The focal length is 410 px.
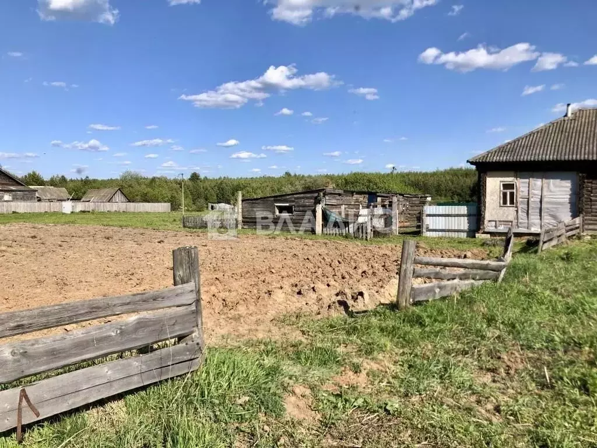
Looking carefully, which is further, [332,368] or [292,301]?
[292,301]

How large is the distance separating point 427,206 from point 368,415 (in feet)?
60.7

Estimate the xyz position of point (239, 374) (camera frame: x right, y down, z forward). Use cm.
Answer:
(-58, 150, 413)

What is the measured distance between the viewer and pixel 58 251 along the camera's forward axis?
558 inches

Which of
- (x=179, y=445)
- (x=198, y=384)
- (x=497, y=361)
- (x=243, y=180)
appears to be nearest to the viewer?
(x=179, y=445)

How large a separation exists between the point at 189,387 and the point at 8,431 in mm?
1407

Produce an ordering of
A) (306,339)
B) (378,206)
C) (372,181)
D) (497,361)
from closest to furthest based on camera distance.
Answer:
(497,361), (306,339), (378,206), (372,181)

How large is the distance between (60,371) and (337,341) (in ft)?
10.6

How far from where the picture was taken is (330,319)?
638 cm

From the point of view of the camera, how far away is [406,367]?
469 centimetres

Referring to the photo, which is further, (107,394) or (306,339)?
(306,339)

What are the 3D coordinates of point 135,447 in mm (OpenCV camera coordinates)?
(-1240, 1702, 3148)

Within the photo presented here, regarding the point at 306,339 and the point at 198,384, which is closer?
the point at 198,384

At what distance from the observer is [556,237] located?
14.6 meters

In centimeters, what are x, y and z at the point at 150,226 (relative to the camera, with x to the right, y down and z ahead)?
(-967, 17, 2706)

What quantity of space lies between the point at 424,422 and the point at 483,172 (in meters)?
18.8

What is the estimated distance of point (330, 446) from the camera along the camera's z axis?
3312mm

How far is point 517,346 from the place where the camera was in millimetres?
5160

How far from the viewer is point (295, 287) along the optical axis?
8.70 meters

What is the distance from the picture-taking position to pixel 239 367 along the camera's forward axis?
4.25m

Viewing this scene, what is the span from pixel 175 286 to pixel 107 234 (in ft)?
62.0

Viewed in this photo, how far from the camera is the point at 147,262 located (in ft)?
39.7

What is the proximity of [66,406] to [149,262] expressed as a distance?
9.02m
